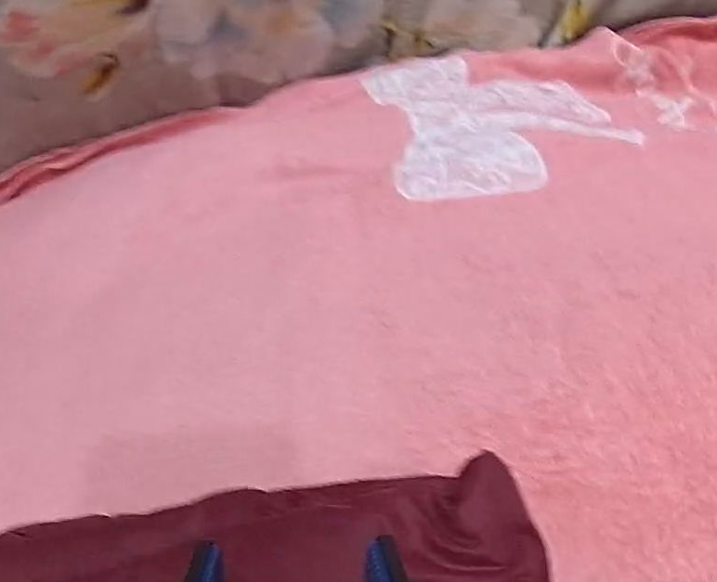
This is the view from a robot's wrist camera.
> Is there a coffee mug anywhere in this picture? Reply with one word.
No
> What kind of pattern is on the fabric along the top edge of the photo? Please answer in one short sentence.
It has a blurry floral pattern.
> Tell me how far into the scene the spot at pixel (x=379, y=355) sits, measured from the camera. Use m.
about 0.26 m
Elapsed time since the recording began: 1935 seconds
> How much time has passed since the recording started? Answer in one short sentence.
1935 seconds have passed since the recording began.
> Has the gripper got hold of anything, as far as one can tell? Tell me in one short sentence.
No, nothing can be seen held between the gripper's two blue-tipped fingers.
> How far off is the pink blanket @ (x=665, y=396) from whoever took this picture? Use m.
about 0.21 m
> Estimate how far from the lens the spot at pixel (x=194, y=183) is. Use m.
about 0.45 m
